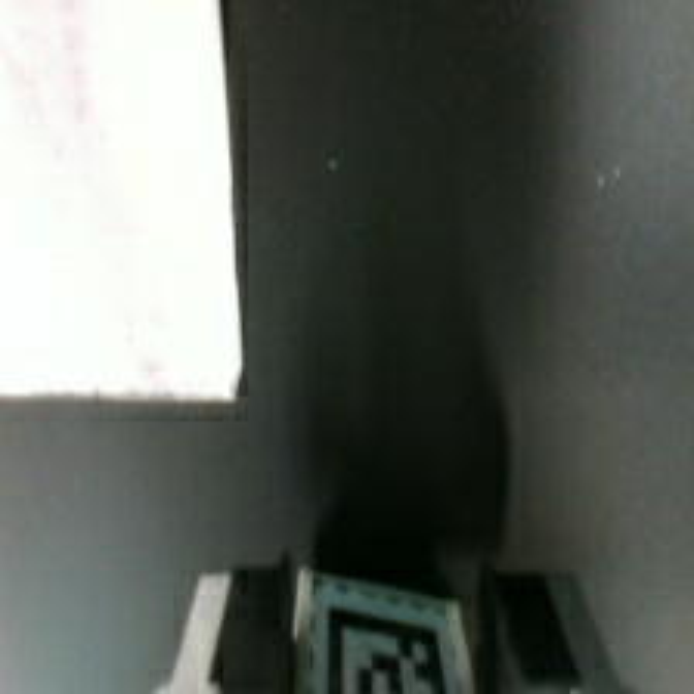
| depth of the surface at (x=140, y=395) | 9.1 cm |
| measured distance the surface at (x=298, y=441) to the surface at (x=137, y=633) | 4.3 cm |
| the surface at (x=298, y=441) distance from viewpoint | 9.3 cm |
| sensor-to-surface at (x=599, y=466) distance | 9.2 cm |
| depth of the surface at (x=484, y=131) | 8.0 cm |
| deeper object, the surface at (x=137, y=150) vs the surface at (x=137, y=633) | the surface at (x=137, y=633) |
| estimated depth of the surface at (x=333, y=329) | 8.8 cm |
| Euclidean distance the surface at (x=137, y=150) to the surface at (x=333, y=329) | 3.7 cm |
